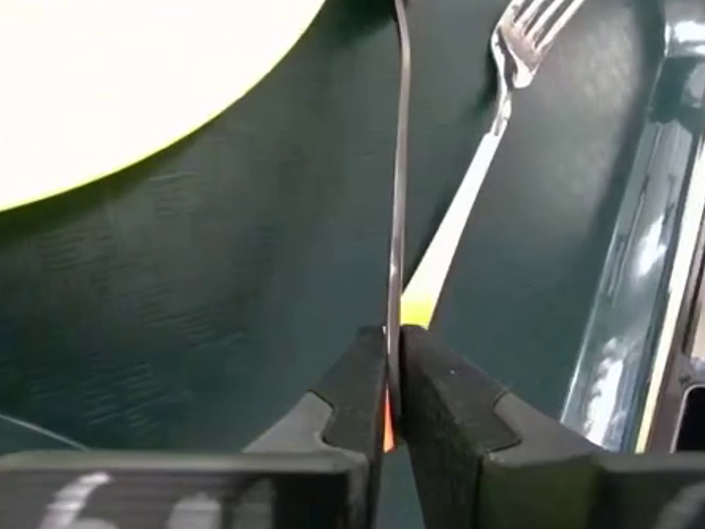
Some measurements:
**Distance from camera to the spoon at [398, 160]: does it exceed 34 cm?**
no

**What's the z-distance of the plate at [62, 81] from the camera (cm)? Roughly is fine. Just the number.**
9

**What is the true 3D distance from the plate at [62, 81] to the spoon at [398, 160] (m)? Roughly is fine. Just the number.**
0.10

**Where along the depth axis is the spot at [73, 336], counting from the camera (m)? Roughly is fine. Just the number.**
0.11

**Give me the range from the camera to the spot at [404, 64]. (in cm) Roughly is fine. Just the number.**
16

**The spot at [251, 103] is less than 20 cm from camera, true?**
yes

